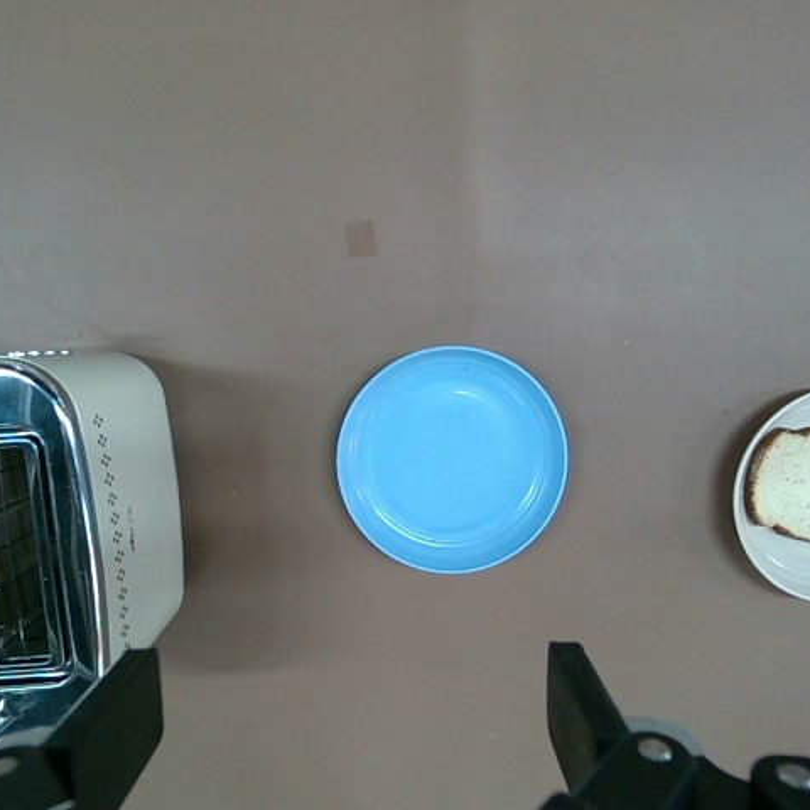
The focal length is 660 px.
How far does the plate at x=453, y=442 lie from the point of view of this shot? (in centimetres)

Close to 57.8 centimetres.

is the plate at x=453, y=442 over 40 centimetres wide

No

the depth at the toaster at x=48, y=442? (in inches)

15.5 inches.

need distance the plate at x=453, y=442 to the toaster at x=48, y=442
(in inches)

12.5 inches or so.

